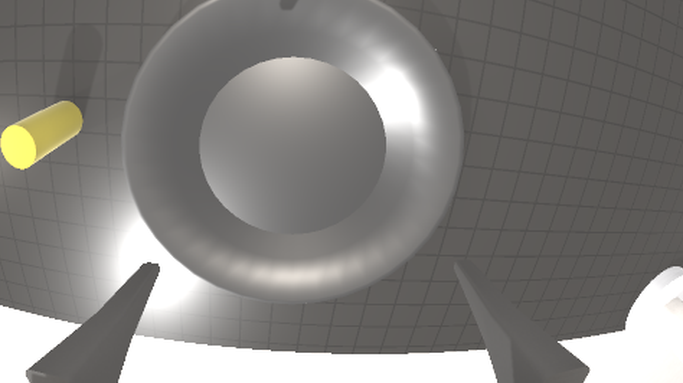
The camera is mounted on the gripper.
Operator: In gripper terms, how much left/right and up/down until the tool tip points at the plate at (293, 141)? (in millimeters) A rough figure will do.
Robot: Left 7 mm; up 7 mm.
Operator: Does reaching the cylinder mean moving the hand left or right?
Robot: Left.
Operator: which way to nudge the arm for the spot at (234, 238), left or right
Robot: Left.
